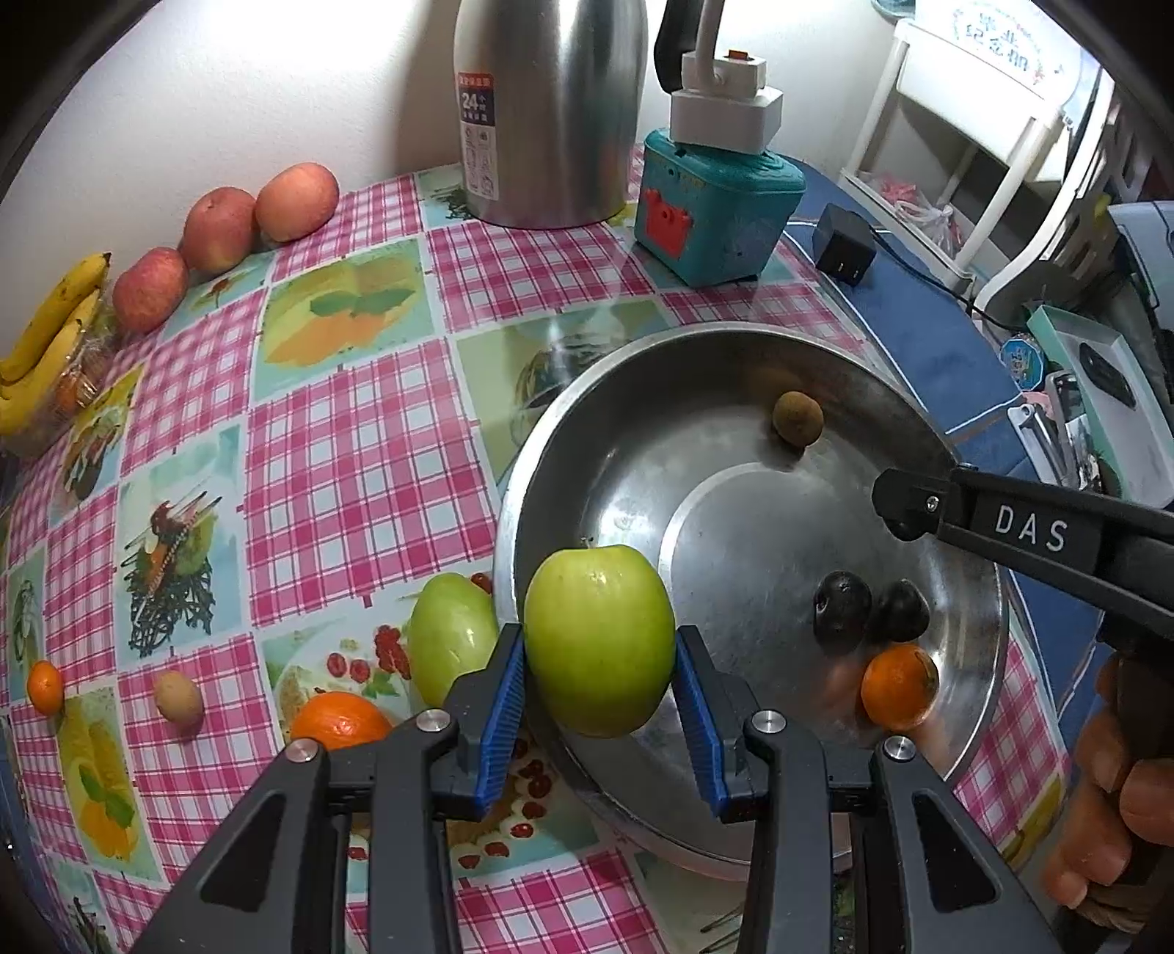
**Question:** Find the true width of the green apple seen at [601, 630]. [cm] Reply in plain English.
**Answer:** The green apple seen at [601, 630] has a width of 3.6 centimetres.

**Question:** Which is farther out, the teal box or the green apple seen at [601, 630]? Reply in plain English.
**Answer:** Of the teal box and the green apple seen at [601, 630], the one farther from the camera is the teal box.

